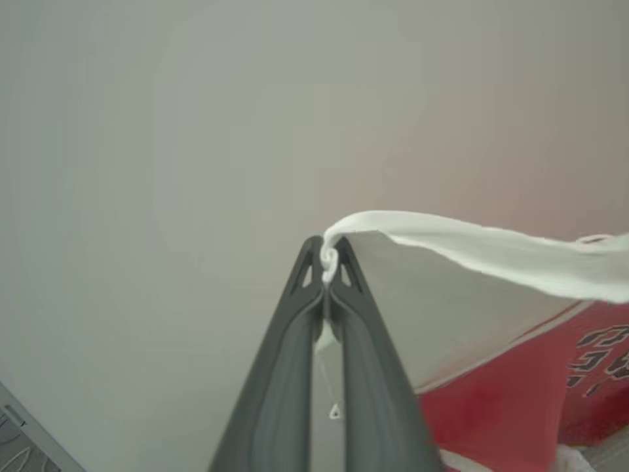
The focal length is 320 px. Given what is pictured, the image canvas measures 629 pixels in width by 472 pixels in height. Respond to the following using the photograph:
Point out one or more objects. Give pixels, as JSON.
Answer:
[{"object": "garment", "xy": [549, 386]}]

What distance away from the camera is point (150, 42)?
254mm

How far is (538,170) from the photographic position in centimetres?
29.7

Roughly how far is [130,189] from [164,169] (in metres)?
0.038

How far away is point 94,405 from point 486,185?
0.497m

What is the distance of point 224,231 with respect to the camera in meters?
0.306

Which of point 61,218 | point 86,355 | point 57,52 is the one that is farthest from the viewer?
point 86,355

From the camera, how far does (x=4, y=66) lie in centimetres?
25.2

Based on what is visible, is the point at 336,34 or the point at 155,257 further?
the point at 155,257

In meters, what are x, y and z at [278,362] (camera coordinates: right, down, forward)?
(-0.007, 0.025, 0.064)

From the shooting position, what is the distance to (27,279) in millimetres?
316

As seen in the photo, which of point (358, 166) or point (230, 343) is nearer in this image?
point (358, 166)

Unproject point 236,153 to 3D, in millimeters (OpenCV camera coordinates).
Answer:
(-69, -74, 280)

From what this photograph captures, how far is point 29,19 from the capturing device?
0.803ft

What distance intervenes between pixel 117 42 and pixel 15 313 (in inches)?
11.78

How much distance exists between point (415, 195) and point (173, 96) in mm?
233

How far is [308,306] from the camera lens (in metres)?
0.078

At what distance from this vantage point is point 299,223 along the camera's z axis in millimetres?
306
